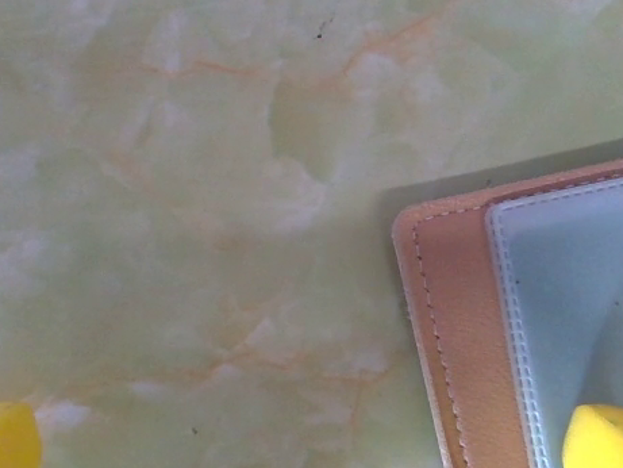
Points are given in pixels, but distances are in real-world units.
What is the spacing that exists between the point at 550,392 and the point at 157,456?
7.4 centimetres

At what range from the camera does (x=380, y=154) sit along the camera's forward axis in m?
0.10

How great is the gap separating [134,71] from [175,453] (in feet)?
0.24

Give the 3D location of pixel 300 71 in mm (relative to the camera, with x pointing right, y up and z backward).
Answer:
(-2, 32, -104)

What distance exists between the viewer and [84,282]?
0.330ft

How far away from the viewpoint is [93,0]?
103 mm

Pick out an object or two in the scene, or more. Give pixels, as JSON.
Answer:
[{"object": "grey clear sleeve", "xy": [619, 275]}]

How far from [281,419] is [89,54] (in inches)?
3.16

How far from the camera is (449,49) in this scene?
0.348ft

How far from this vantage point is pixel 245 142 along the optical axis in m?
0.10

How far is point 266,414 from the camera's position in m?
0.10

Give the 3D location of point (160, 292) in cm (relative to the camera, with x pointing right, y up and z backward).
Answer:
(-2.9, -1.1, -10.1)

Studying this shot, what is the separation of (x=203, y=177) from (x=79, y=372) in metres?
0.04

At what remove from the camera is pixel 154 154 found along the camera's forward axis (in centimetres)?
10.2

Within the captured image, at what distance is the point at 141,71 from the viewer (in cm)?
10.3
